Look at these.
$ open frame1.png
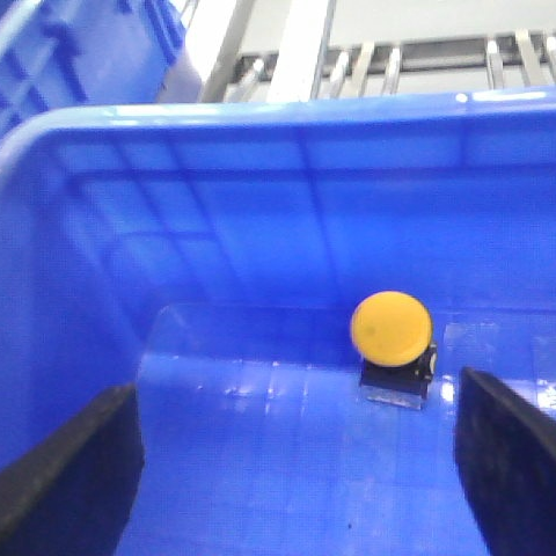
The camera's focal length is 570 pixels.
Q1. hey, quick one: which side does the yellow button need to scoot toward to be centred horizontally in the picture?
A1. Left.

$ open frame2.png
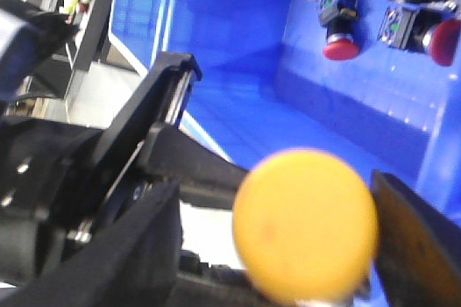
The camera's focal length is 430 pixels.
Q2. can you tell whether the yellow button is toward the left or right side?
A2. Right.

